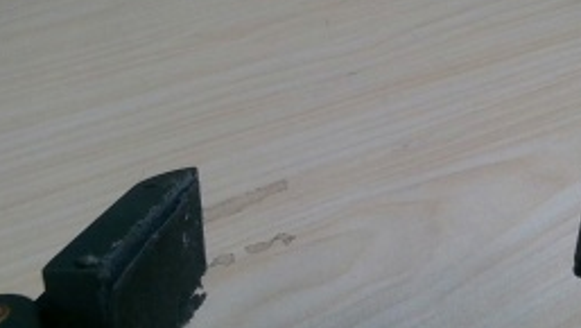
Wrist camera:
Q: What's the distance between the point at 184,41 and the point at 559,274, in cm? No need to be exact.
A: ~23 centimeters
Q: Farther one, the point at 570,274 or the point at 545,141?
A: the point at 545,141
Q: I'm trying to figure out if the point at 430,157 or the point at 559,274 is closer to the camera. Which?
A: the point at 559,274
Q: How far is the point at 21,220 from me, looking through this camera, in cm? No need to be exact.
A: ~21 centimeters
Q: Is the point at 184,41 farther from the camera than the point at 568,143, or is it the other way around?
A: the point at 184,41
